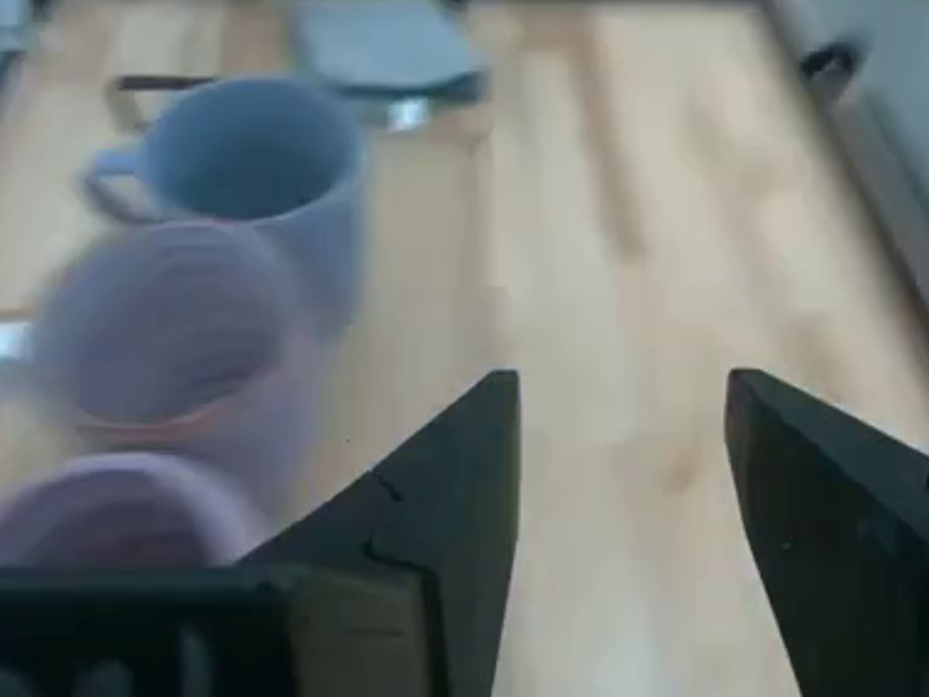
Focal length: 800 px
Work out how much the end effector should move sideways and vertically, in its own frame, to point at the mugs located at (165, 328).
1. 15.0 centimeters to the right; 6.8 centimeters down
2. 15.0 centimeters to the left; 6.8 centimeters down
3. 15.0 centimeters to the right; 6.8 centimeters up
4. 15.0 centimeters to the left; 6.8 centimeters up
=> 2
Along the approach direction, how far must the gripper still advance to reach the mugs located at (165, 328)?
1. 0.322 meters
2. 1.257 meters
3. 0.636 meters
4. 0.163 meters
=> 4
